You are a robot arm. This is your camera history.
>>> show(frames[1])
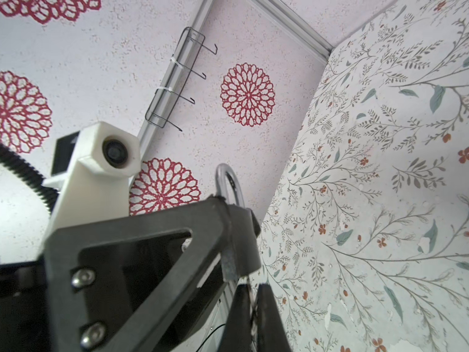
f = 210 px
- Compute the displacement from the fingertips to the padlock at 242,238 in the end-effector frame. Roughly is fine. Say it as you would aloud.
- Left: zero inches, up: one inch, forward: zero inches.
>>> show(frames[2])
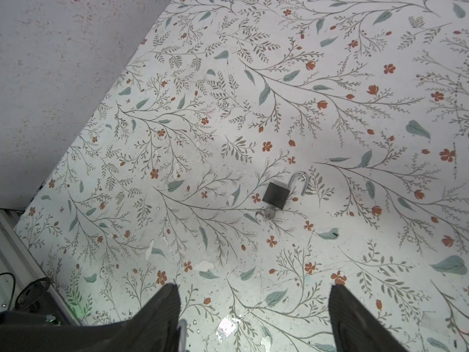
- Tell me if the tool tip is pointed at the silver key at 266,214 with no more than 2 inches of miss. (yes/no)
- No.
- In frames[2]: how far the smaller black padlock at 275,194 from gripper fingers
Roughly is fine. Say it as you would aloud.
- Eight inches.
